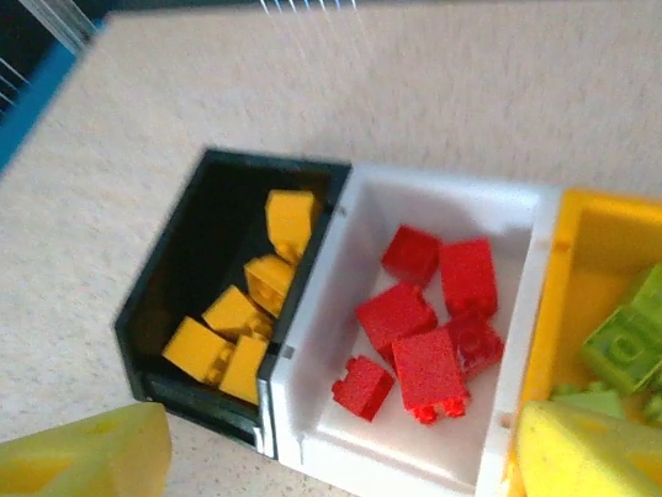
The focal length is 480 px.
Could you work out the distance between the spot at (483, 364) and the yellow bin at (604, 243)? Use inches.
roughly 3.7 in
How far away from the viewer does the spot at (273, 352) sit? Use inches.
roughly 10.4 in
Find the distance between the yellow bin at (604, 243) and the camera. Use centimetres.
roughly 25.9 cm
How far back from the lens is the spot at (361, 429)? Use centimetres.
roughly 30.4 cm
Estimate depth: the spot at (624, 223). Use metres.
roughly 0.240 m
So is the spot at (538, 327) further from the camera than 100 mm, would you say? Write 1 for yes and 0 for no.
1
